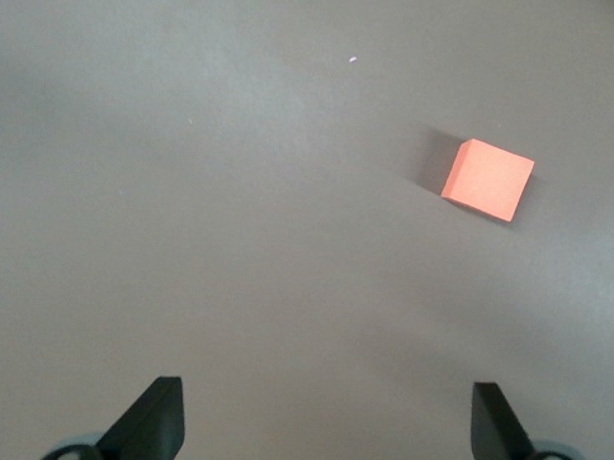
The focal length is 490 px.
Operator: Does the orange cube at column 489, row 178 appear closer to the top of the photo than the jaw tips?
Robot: Yes
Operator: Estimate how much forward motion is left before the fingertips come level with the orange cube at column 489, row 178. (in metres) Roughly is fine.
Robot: 0.30 m
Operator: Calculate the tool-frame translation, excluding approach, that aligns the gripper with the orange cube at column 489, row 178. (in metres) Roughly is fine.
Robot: Right 0.13 m, up 0.08 m
